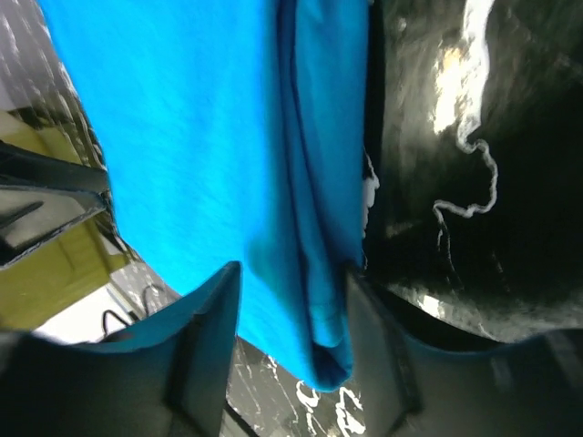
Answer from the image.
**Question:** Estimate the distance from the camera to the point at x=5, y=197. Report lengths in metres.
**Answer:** Approx. 0.22 m.

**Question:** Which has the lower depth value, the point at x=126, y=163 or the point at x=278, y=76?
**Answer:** The point at x=278, y=76.

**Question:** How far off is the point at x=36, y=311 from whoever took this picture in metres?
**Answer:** Approx. 0.44 m.

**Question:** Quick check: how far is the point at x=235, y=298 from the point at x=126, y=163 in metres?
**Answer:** Approx. 0.12 m.

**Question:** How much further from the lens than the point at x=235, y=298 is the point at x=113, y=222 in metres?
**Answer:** Approx. 0.33 m.

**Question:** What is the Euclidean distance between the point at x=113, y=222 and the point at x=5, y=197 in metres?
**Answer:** Approx. 0.24 m.

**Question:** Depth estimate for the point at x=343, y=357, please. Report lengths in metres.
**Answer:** Approx. 0.16 m.

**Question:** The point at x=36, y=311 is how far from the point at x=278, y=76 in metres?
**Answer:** Approx. 0.49 m.

